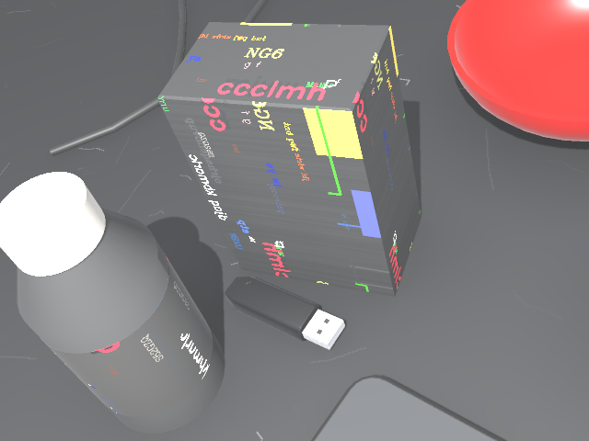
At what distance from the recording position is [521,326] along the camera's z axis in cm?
26.1

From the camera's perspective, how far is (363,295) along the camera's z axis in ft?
0.941

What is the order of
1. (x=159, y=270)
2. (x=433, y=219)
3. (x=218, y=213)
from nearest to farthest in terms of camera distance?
1. (x=159, y=270)
2. (x=218, y=213)
3. (x=433, y=219)

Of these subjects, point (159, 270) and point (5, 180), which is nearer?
point (159, 270)

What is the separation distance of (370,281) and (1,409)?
16.1cm

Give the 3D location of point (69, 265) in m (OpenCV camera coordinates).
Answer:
(-0.066, 0.013, 0.207)

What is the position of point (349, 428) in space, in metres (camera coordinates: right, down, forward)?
(0.019, 0.071, 0.243)

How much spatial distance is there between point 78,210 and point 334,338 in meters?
0.113

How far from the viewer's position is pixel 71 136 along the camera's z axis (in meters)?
0.404

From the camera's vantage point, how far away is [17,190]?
0.216 metres

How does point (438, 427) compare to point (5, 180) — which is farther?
point (5, 180)

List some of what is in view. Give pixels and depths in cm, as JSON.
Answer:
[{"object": "USB stick", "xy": [283, 311], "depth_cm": 27.8}, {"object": "bottle", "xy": [109, 304], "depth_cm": 21.5}]

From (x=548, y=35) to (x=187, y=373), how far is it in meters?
0.242

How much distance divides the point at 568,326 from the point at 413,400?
0.210 feet

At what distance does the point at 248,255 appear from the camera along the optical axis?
298 millimetres

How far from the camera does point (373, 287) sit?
282 mm

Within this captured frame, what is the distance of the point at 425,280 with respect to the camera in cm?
28.4

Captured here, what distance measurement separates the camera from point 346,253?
0.886ft
